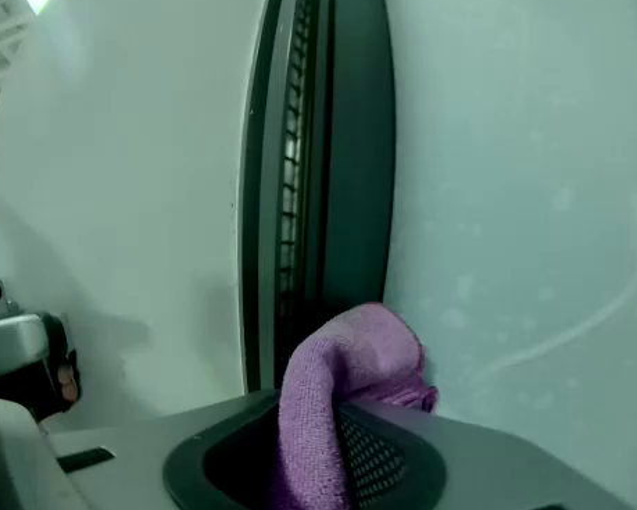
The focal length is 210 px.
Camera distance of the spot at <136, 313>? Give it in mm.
167 mm

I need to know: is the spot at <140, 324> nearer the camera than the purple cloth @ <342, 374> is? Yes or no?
no

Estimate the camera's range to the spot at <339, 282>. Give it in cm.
12.4 cm

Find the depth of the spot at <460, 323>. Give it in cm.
9.5 cm

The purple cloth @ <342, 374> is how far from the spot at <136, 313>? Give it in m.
0.210 m

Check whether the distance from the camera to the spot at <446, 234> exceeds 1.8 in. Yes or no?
yes

